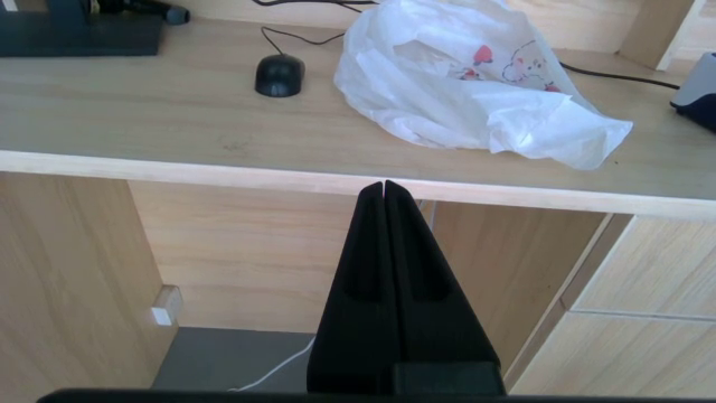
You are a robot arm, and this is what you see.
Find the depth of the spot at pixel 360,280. 0.080 metres.
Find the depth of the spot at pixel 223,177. 0.278 metres.
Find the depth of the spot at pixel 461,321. 0.067 metres.
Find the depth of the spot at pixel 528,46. 0.453 metres.
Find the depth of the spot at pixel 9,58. 0.434 metres.
